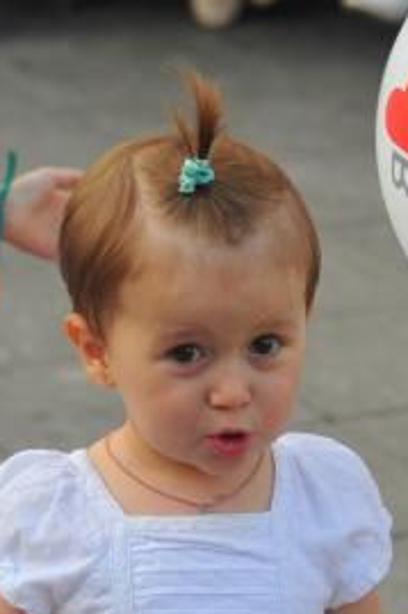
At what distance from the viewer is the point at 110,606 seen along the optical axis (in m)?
3.84

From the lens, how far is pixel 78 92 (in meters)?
11.4

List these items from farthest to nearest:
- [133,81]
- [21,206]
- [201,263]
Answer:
[133,81]
[21,206]
[201,263]

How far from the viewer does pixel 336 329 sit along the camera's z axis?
28.7ft

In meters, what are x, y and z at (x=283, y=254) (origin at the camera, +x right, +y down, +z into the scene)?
(0.08, -0.05, 3.75)

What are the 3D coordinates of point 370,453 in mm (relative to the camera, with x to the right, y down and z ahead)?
(333, 292, 7727)

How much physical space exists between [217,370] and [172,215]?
16 cm

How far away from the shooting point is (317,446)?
405 cm

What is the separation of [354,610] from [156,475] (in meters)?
0.26

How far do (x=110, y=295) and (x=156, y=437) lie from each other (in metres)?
0.15

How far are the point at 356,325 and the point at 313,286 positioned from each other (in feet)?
16.1

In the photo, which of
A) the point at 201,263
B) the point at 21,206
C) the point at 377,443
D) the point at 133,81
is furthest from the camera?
the point at 133,81

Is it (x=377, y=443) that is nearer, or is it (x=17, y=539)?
(x=17, y=539)

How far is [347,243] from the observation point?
9596 millimetres

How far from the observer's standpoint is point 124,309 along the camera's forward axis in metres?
3.78

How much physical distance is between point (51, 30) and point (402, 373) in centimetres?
431

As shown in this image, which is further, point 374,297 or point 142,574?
point 374,297

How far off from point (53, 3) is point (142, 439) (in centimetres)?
895

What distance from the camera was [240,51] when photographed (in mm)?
12063

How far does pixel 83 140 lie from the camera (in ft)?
35.1

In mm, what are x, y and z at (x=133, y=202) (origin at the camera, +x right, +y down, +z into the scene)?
(-69, -102, 3782)

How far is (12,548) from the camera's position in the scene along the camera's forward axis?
3.86 metres

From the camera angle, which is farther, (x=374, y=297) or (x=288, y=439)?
(x=374, y=297)
